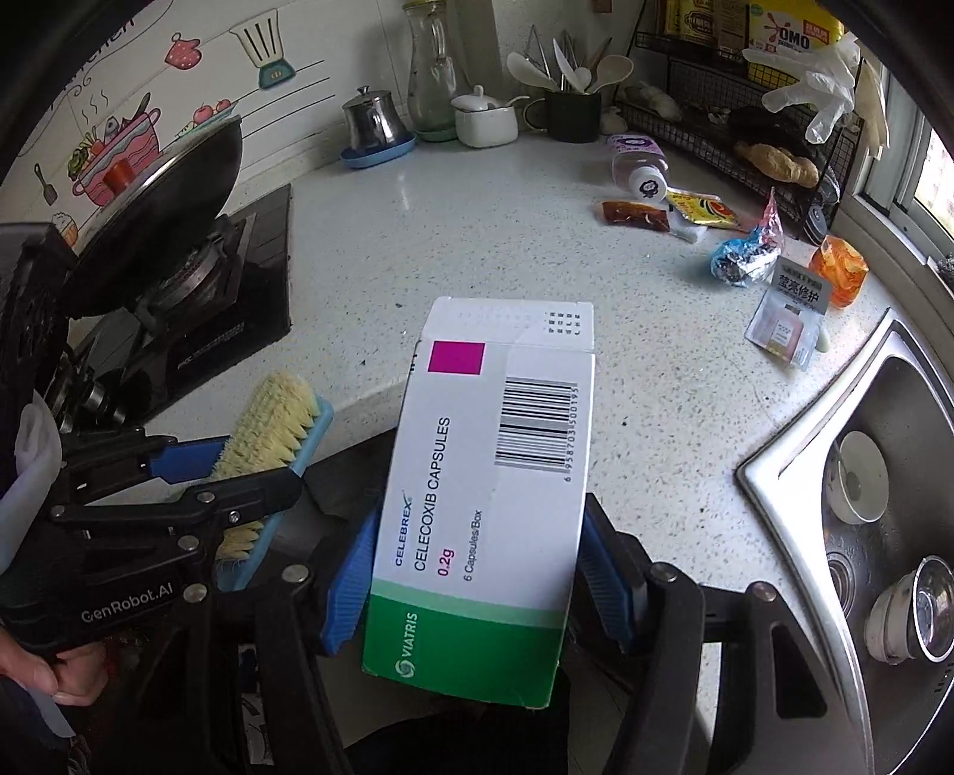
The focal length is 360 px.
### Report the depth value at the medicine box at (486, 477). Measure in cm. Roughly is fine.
Around 10 centimeters

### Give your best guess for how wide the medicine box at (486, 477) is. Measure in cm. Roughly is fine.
Around 6 centimeters

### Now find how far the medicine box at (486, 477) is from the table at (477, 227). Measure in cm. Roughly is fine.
Around 30 centimeters

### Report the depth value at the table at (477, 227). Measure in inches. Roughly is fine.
Around 13 inches

